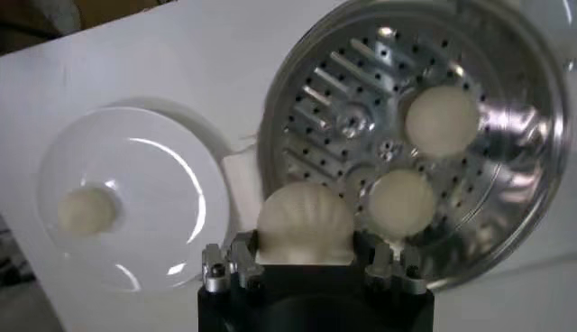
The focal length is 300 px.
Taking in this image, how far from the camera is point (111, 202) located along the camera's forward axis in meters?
0.503

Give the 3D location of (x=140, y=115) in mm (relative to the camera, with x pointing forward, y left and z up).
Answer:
(455, 235, 81)

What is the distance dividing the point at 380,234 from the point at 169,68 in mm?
397

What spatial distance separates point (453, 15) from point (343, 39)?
0.114m

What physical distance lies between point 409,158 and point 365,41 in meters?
0.142

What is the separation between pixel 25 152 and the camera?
0.486m

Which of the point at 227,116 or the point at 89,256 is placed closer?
the point at 227,116

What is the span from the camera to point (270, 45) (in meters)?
0.459

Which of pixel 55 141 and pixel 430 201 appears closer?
pixel 430 201

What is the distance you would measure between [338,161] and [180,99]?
0.282 m

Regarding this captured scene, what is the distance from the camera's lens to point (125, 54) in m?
0.457

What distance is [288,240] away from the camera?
21.6 cm

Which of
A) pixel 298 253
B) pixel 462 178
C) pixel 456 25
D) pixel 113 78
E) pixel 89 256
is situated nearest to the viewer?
pixel 298 253

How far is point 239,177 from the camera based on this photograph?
29.6 centimetres

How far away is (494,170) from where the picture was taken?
1.160 ft

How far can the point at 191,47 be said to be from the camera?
17.99 inches

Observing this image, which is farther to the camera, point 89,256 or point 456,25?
point 89,256

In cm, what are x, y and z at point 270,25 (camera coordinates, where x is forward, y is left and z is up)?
(45.3, 3.2, 21.8)

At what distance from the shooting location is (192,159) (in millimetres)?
478

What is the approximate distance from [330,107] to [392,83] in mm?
75

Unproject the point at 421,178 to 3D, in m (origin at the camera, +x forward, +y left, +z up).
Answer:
(0.333, -0.147, -0.012)

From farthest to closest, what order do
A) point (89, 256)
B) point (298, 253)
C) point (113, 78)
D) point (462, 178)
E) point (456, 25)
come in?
point (89, 256), point (113, 78), point (462, 178), point (456, 25), point (298, 253)

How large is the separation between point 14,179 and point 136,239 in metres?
0.223
